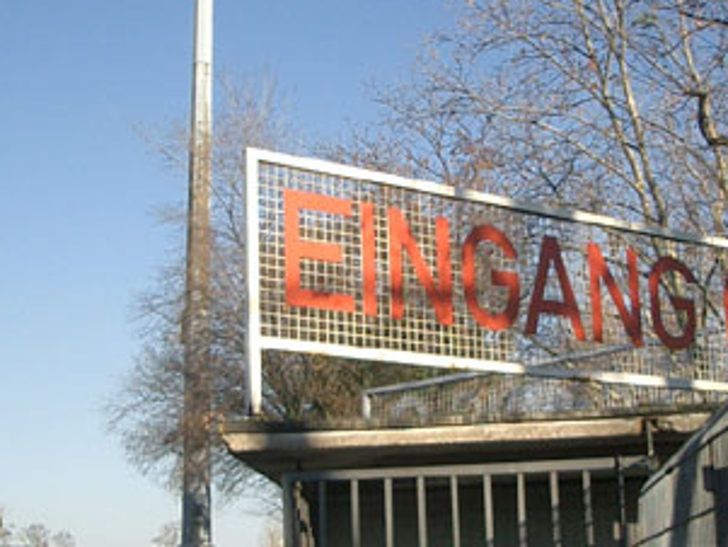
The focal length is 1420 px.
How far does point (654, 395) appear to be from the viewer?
1092 cm

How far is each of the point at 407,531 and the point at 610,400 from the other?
2.33m

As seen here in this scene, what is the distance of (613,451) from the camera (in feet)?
27.4

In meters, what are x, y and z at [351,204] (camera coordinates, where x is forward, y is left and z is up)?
(9.24, 0.08, 0.45)

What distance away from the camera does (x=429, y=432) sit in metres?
7.71

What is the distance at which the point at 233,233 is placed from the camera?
1166 inches

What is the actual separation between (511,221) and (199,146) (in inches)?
900

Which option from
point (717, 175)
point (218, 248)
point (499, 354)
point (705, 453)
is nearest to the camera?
point (705, 453)

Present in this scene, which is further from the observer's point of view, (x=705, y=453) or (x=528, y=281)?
(x=528, y=281)

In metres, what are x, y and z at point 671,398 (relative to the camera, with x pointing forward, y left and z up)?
(10.79, -2.35, -0.95)

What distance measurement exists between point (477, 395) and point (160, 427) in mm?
22494

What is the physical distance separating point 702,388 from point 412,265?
2625 millimetres

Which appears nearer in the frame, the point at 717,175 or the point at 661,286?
the point at 661,286

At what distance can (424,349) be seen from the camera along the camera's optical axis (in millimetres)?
9341

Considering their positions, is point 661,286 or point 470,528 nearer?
point 470,528

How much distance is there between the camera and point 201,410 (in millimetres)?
28498

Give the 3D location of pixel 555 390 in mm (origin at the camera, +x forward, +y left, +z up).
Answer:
(10370, -1403, -861)

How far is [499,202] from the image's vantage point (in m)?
9.74

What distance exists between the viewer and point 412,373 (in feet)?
64.7

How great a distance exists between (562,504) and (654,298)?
7.66 ft

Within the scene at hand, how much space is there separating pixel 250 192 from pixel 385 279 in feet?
3.83

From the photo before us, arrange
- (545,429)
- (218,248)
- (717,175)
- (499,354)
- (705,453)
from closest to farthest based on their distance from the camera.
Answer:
1. (705,453)
2. (545,429)
3. (499,354)
4. (717,175)
5. (218,248)

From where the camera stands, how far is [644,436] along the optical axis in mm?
7839
